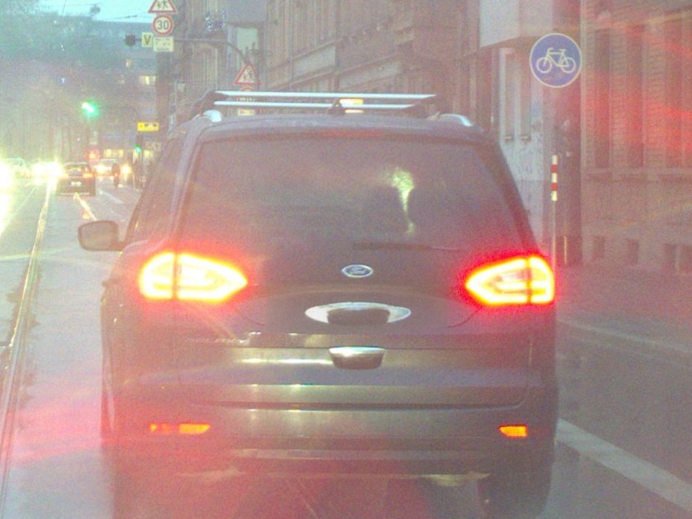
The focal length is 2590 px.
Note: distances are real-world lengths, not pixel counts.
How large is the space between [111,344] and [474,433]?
1385 millimetres

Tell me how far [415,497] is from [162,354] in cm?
107

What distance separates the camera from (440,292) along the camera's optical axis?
9.66m

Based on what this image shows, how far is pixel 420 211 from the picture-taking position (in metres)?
9.66

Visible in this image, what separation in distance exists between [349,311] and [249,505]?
2.67 feet

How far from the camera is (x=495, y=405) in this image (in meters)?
9.70

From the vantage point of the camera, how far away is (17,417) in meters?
9.53

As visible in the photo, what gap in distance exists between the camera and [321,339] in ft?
31.7

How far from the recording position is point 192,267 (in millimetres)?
9643

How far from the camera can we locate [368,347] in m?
9.63

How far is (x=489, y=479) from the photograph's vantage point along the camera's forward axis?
9630mm

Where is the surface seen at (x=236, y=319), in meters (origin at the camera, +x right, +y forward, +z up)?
(-0.41, 9.66, -0.22)

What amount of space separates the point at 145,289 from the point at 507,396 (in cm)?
140

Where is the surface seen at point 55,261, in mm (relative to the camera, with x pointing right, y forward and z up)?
(-1082, 9603, -10)

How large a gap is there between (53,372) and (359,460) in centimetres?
118

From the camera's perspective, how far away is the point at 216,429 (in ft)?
31.6

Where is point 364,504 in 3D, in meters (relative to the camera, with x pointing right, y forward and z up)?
(0.07, 9.67, -0.90)

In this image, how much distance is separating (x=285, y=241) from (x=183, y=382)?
64 centimetres
